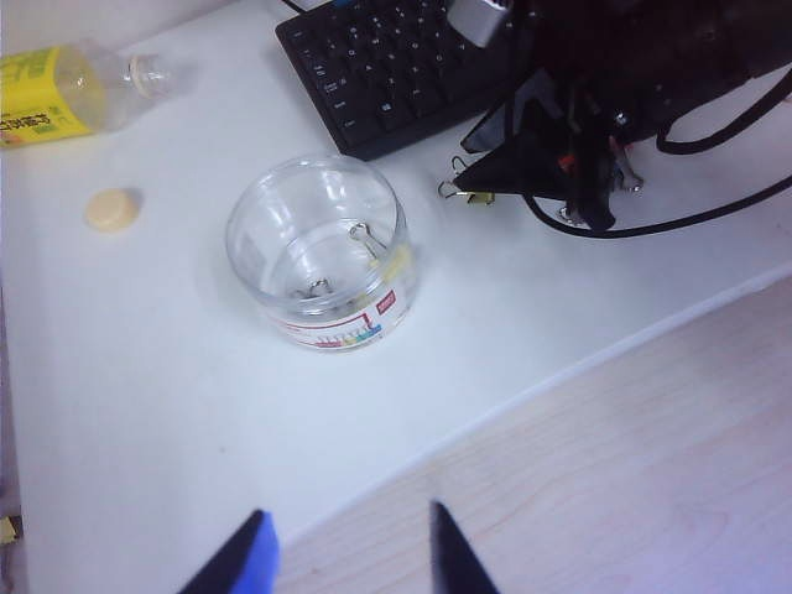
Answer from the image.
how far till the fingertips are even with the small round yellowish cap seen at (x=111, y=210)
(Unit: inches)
Measured along the approach axis, the fingertips are short of the small round yellowish cap seen at (x=111, y=210) by 12.6 inches.

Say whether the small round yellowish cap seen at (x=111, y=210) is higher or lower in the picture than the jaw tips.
In the picture, the small round yellowish cap seen at (x=111, y=210) appears higher than the jaw tips.

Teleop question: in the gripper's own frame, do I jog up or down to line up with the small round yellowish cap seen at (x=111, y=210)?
To aim directly at the small round yellowish cap seen at (x=111, y=210), the end effector must shift, in its own frame, down.

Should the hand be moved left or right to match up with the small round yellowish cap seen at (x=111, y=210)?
With the gripper as reference, the small round yellowish cap seen at (x=111, y=210) sits to the left.

